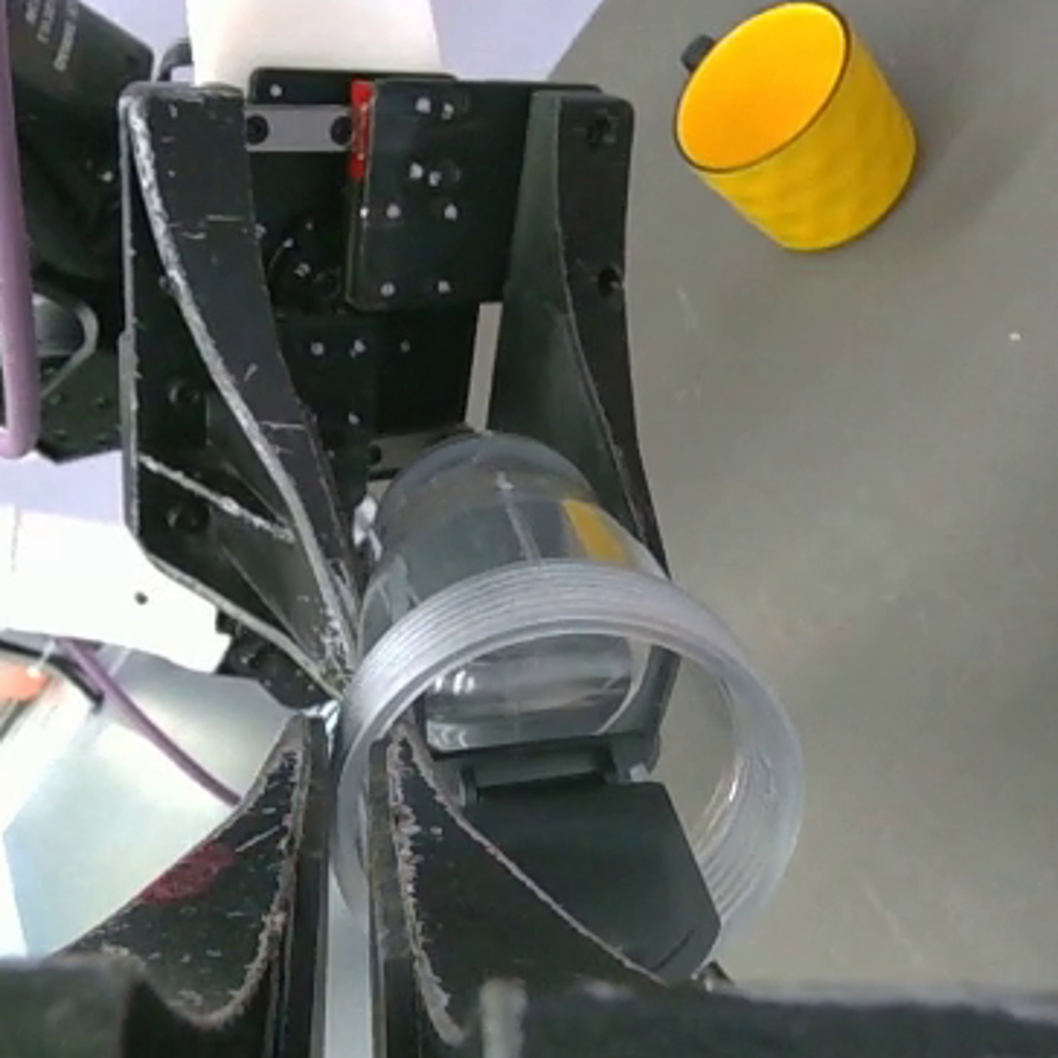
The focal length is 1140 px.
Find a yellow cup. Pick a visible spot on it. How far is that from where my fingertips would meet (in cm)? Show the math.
Where the fingertips would meet: pixel (357, 737), depth ≈ 14.9 cm
Yellow cup: pixel (797, 129), depth ≈ 50.0 cm
Ahead = object depth - fingertip depth = 50.0 - 14.9 = 35.1 cm
Right of the fingertips ≈ 18.6 cm
Down from the fingertips ≈ -22.0 cm
Distance = √(ahead² + right² + down²) = √(35.1² + 18.6² + (-22.0)²) = 45.4 cm
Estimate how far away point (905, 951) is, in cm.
44.9
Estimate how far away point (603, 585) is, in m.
0.158
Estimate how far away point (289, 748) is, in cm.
12.9
